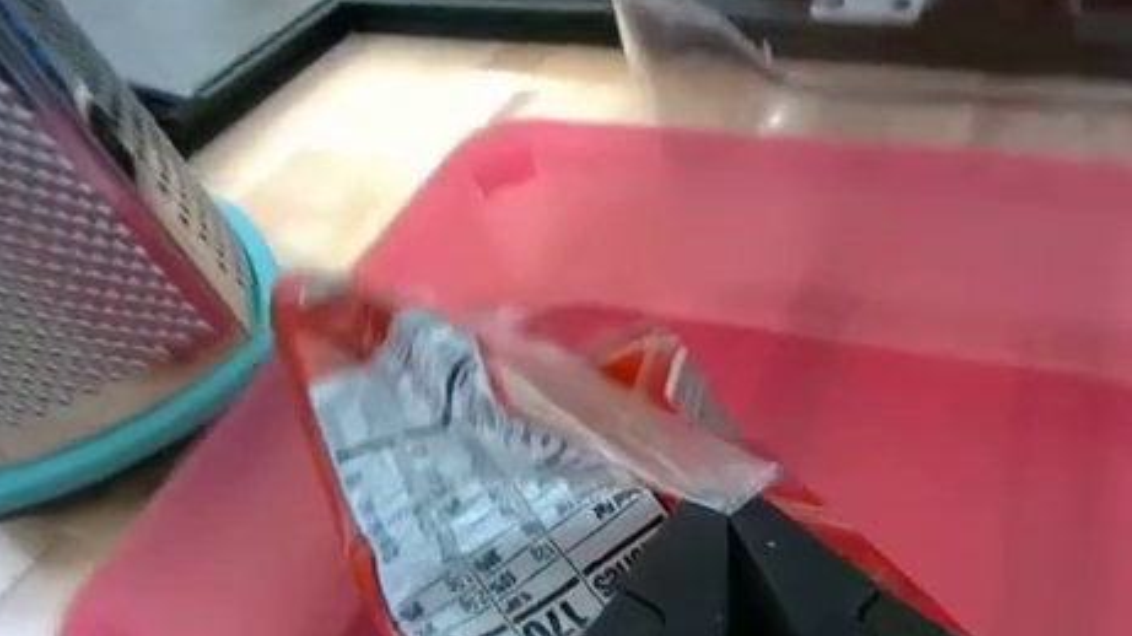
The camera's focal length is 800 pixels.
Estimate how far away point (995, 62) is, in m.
0.35
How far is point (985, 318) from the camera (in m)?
0.22
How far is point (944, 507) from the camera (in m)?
0.21
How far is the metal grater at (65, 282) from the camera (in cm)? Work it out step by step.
Real size: about 13.4 cm
Opposite edges: (65, 8), (65, 494)
Size in the image = 494 - 8 = 486 px
Depth = focal length * real size / size in the image = 800 * 13.4 / 486 = 22.1 cm
